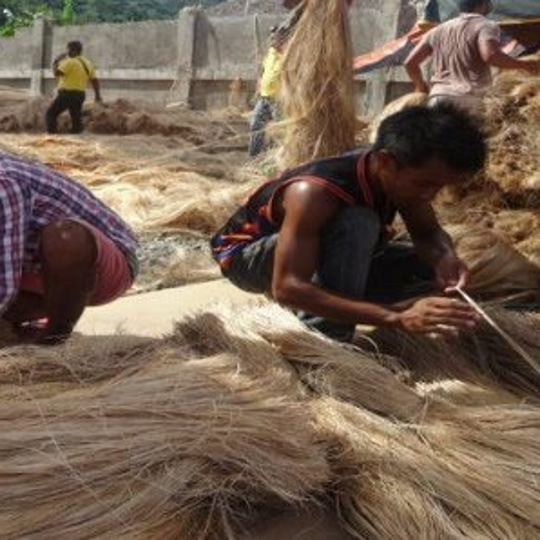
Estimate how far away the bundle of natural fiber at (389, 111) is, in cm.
493.4
